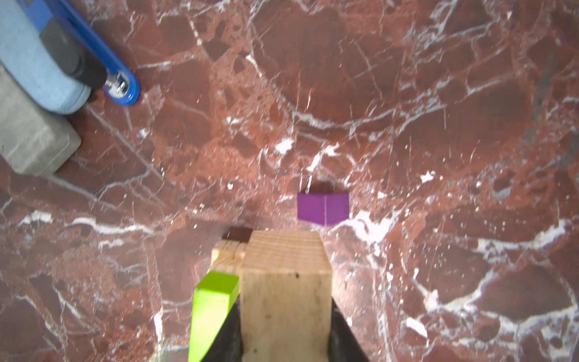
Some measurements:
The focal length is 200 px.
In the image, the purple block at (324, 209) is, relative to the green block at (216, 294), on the right.
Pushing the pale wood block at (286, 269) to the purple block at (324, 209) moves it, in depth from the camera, farther
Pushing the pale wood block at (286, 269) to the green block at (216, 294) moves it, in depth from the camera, farther
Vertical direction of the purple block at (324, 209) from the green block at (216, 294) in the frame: up
